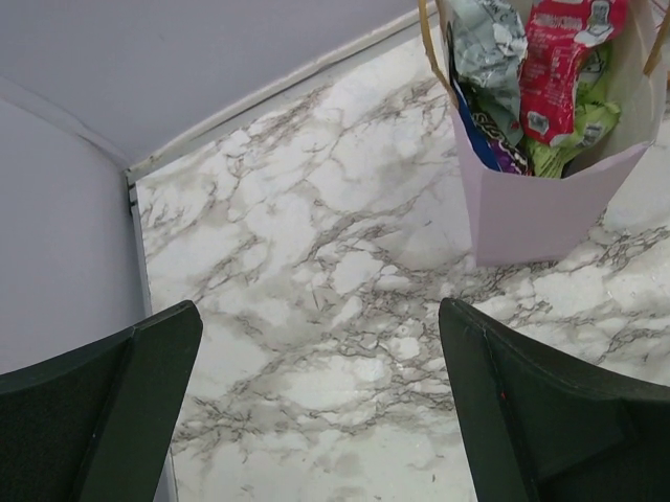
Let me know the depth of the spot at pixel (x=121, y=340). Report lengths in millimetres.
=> 100mm
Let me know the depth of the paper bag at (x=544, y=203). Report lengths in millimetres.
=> 235mm
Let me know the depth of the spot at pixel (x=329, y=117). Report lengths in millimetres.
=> 506mm
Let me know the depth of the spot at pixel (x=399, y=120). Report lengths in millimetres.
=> 473mm
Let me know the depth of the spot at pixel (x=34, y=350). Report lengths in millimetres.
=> 393mm
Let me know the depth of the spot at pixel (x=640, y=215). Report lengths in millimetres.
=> 366mm
